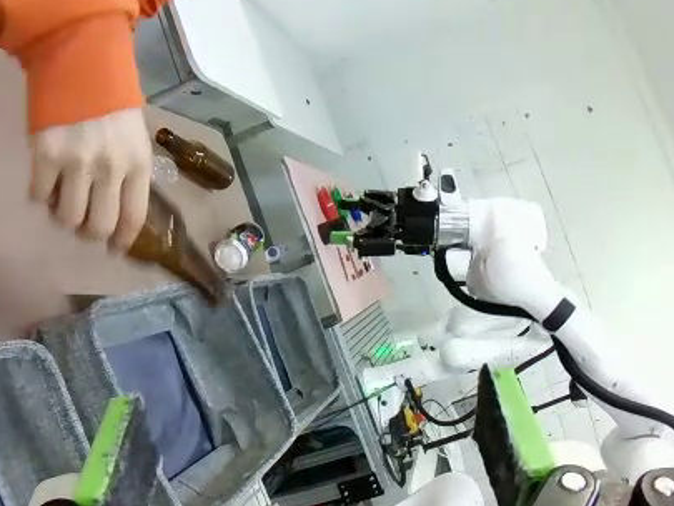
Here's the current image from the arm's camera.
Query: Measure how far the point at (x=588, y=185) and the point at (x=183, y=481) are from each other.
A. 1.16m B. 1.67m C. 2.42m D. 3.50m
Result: D. 3.50m
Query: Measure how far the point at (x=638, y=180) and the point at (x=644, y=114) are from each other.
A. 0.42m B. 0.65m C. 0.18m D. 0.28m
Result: A. 0.42m
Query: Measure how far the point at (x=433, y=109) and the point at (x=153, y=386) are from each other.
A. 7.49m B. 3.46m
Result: B. 3.46m
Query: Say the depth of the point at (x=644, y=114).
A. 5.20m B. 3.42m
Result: B. 3.42m
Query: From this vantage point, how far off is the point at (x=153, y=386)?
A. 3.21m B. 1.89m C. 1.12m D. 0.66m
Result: D. 0.66m
